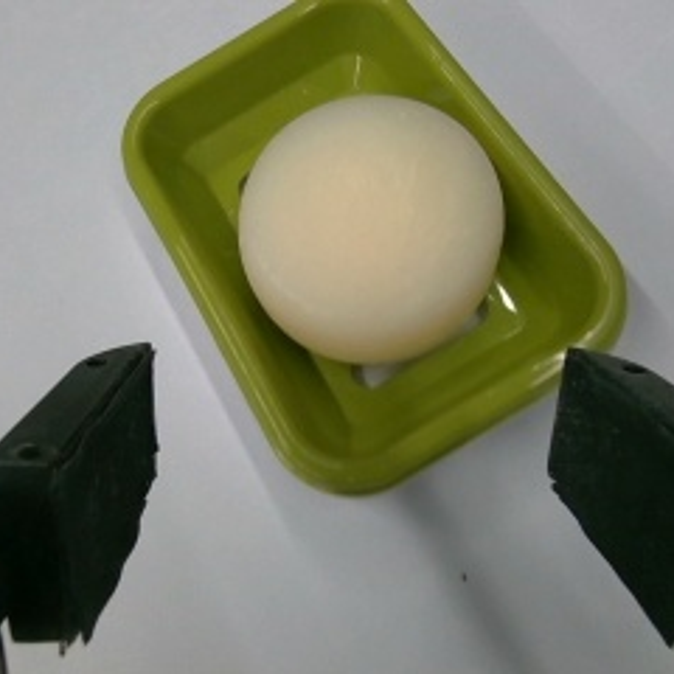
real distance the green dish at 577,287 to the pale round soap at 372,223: 55 mm
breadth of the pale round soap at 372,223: 65 mm
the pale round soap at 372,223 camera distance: 141 mm
